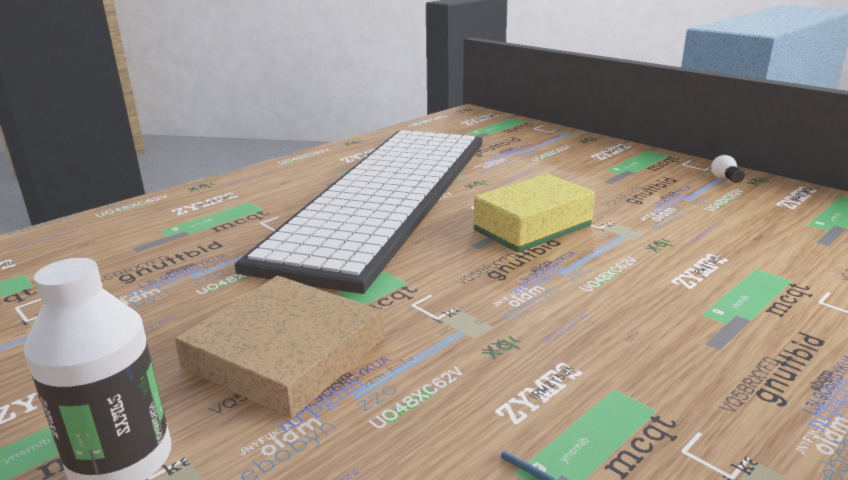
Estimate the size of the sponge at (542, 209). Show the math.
Real size ≈ 12.7 cm
Edge pixels: (475, 230), (594, 194)
Size in the image = √((594 − 475)² + (230 − 194)²) = 124 px
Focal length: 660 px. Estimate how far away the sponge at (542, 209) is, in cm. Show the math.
Distance from the camera = focal length × real size / size in the image = 660 × 12.7 / 124 = 67.6 cm
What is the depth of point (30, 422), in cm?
43.7
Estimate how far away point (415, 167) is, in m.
0.82
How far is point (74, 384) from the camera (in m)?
0.35
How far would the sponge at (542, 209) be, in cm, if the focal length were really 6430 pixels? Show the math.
Distance from the camera = focal length × real size / size in the image = 6430 × 12.7 / 124 = 658.6 cm
